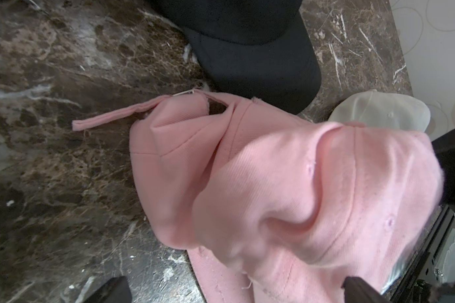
How far is the pink cap in front of your fingers, counting only the direction they point?
Answer:
16 mm
If you want to line up with the pink cap, is it a left or a right move?
Answer:
right
In the picture from the camera on the wrist, what's the up/down difference between the pink cap and the gripper's direction line?
Answer:
up 29 mm
